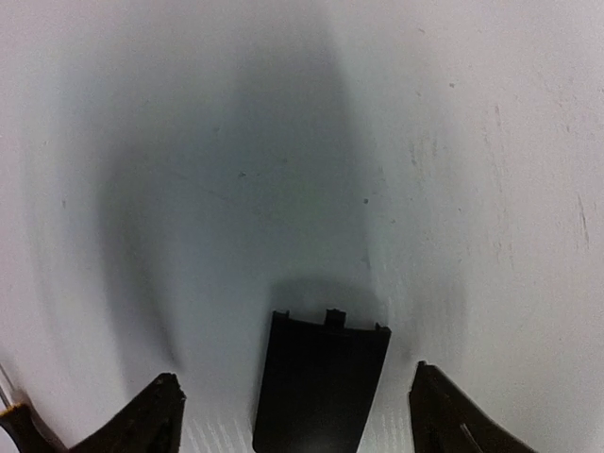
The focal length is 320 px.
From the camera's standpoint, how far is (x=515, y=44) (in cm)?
10.2

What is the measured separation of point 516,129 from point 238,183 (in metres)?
0.107

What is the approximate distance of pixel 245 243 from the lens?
102 mm

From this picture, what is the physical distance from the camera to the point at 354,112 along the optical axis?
0.102 meters

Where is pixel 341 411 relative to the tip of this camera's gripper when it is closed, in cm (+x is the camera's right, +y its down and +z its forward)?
(1.6, 1.1, 0.5)

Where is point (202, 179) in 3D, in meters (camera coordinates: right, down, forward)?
(-0.030, -0.015, 0.102)

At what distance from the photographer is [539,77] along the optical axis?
0.102 metres

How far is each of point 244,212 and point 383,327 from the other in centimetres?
5.9

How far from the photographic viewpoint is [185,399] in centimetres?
10.2

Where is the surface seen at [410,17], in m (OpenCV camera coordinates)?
(0.044, -0.080, 0.102)

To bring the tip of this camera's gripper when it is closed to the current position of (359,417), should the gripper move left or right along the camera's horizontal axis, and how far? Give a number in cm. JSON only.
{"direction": "right", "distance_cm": 2.3}

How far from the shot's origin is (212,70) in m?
0.101

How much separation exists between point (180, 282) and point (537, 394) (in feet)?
0.517

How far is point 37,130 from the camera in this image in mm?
101

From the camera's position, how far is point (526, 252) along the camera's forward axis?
4.06 inches

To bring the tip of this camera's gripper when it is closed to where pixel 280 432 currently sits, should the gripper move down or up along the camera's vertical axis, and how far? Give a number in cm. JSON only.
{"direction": "down", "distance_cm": 2.2}

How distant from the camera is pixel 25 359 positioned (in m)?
0.101

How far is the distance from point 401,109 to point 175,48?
0.084 meters

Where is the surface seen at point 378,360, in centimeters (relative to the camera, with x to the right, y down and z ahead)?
(2.7, 4.3, 9.8)

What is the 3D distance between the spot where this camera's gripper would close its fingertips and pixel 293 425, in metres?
0.019

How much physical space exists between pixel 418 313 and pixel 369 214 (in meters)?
0.038

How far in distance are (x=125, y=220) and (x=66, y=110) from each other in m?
0.054
